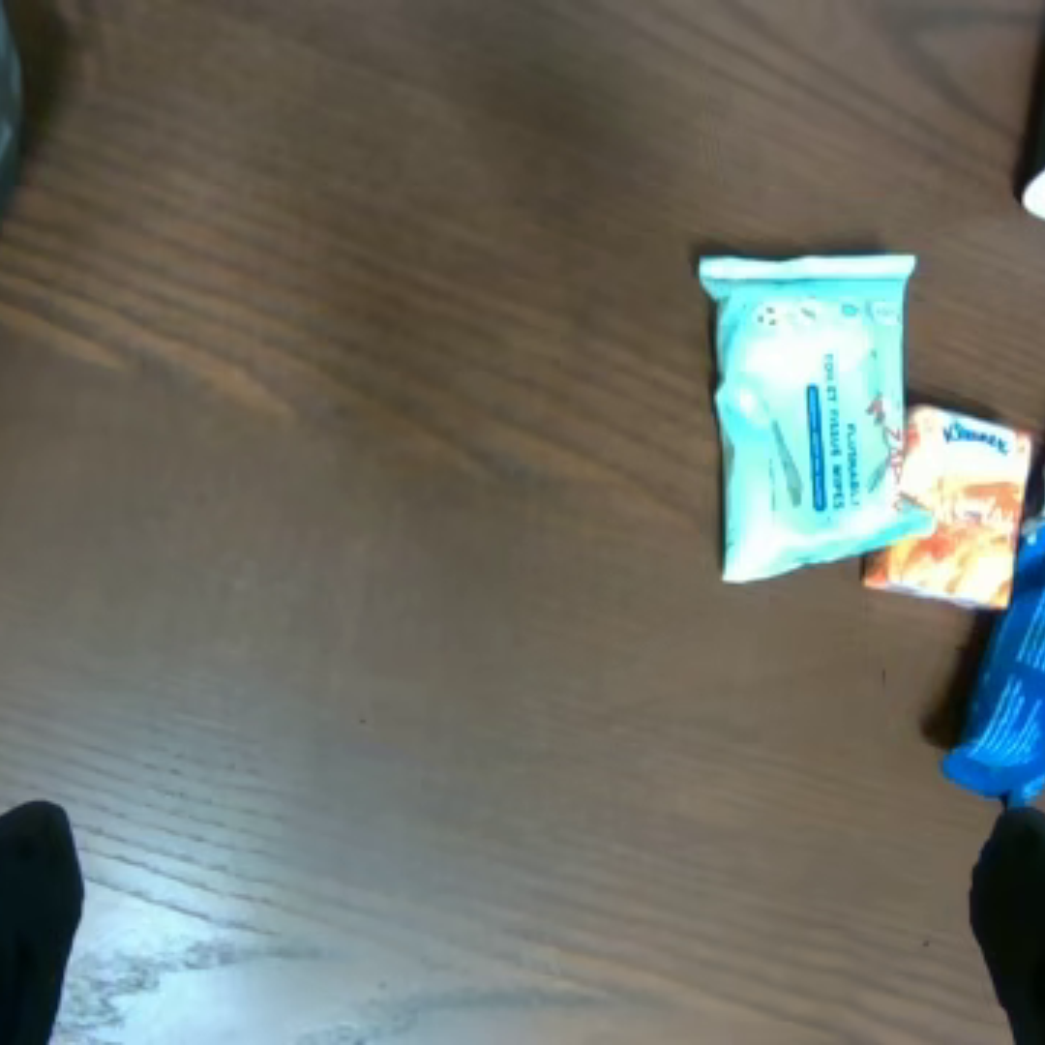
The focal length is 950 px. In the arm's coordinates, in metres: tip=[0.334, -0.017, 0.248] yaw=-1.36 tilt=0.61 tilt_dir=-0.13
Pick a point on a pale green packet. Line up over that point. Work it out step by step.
Pale green packet: pixel (808, 332)
Going straight down, the gripper lands at: (355, 695)
Error right in the image ~ 0.169 m
Error up in the image ~ 0.140 m
Image right, in the arm's axes = (cos(yaw), sin(yaw)) = (cos(-1.36), sin(-1.36)) = (0.209, -0.978)
Image up, in the arm's axes = (-sin(yaw), cos(yaw)) = (0.978, 0.209)
Move = error right * image right + error up * image up = 0.169 * (0.209, -0.978) + 0.140 * (0.978, 0.209) = (0.172, -0.136) m
New position = tip + move = (0.334, -0.017) + (0.172, -0.136) = (0.506, -0.153) m
Distance to move = sqrt(0.172**2 + (-0.136)**2) = 0.219 m
Lined up already (within 0.02 m)? 0.219 >= 0.02, so no
